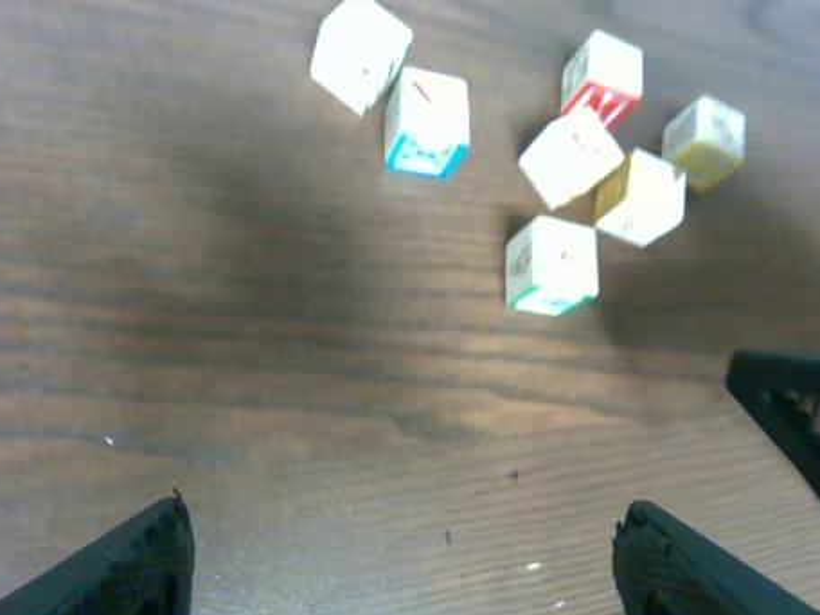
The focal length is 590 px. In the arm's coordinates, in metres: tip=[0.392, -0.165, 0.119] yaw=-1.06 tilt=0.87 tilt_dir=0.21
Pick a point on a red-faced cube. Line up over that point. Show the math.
Red-faced cube: pixel (605, 69)
Where the gripper would land: (283, 539)
Offset right in the picture ≈ 0.133 m
Offset up in the picture ≈ 0.221 m
Picture right, in the arm's axes = (cos(yaw), sin(yaw)) = (cos(-1.06), sin(-1.06)) = (0.489, -0.872)
Picture up, in the arm's axes = (-sin(yaw), cos(yaw)) = (0.872, 0.489)
Move = offset right × picture right + offset up × picture up = 0.133 × (0.489, -0.872) + 0.221 × (0.872, 0.489) = (0.258, -0.008) m
Target = tip + move = (0.392, -0.165) + (0.258, -0.008) = (0.650, -0.173) m
Distance to move = √(0.258² + (-0.008)²) = 0.258 m
Already lined up (within 0.02 m)? 0.258 ≥ 0.02, so no
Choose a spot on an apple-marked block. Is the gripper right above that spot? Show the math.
Apple-marked block: pixel (552, 250)
Where the gripper would land: (283, 539)
Offset right in the picture ≈ 0.096 m
Offset up in the picture ≈ 0.115 m
Picture right, in the arm's axes = (cos(yaw), sin(yaw)) = (cos(-1.06), sin(-1.06)) = (0.489, -0.872)
Picture up, in the arm's axes = (-sin(yaw), cos(yaw)) = (0.872, 0.489)
Move = offset right × picture right + offset up × picture up = 0.096 × (0.489, -0.872) + 0.115 × (0.872, 0.489) = (0.147, -0.027) m
Target = tip + move = (0.392, -0.165) + (0.147, -0.027) = (0.539, -0.192) m
Distance to move = √(0.147² + (-0.027)²) = 0.149 m
Lined up (within 0.02 m)? 0.149 ≥ 0.02, so no
